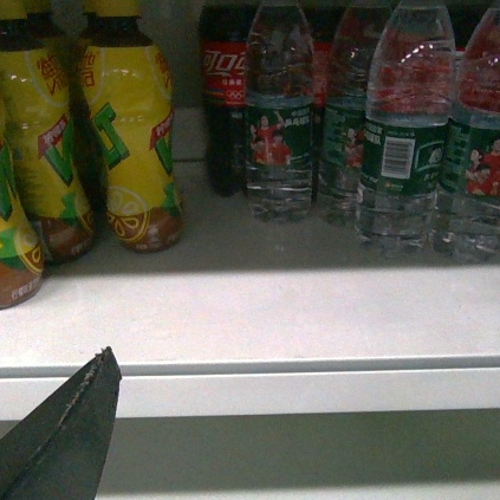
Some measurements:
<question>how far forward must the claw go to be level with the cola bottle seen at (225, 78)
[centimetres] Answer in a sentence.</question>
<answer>Depth-wise, along the approach, the cola bottle seen at (225, 78) lies in front of the fingers by 41.2 centimetres.</answer>
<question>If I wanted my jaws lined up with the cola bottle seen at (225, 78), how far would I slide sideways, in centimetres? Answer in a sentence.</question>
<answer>With respect to the gripper tips, the lateral displacement of the cola bottle seen at (225, 78) is 4.7 centimetres to the left.</answer>
